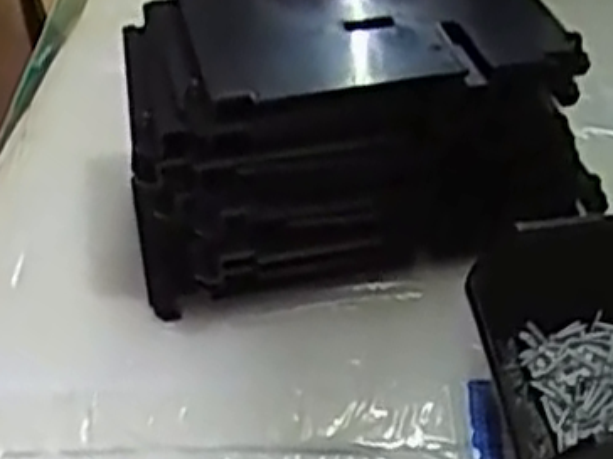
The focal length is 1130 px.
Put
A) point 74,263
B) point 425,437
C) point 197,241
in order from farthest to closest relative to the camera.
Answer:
1. point 74,263
2. point 197,241
3. point 425,437

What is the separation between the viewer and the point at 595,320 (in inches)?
18.71

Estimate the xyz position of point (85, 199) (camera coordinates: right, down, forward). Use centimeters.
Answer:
(-12.0, -1.6, 61.7)

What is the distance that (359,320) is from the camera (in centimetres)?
53.2

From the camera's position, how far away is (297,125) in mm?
483

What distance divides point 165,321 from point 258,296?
1.83 inches

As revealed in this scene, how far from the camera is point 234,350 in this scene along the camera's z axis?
20.21 inches

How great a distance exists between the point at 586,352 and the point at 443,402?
0.06 metres

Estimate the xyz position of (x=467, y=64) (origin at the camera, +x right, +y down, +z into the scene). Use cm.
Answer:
(7.2, -7.4, 51.4)

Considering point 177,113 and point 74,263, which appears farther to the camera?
point 74,263

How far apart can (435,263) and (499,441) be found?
0.342ft

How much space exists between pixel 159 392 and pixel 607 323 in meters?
0.19

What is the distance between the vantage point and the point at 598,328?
0.47 m

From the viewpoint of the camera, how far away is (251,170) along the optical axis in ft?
1.61

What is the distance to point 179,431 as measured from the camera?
18.41 inches

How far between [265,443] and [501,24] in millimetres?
235

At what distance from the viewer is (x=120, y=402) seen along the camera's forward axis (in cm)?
48.5

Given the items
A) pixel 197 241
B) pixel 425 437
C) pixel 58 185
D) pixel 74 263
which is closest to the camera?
pixel 425 437

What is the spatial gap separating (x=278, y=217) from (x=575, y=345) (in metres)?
0.14

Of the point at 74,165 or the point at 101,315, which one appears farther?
the point at 74,165

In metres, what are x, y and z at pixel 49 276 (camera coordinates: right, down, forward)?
(-0.127, 0.023, 0.562)

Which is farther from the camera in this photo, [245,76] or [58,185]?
[58,185]

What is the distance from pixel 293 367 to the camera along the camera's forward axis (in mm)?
507
